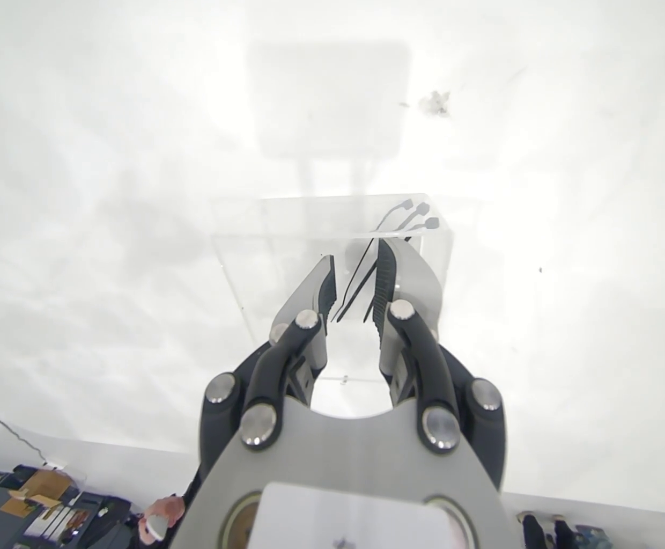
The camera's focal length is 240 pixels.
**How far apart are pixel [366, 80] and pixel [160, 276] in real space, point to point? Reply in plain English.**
About 172 millimeters, straight-line.

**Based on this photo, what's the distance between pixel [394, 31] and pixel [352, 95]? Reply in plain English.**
Roughly 25 millimeters in a straight line.

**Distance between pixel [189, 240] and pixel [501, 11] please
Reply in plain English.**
Estimated: 179 millimeters.

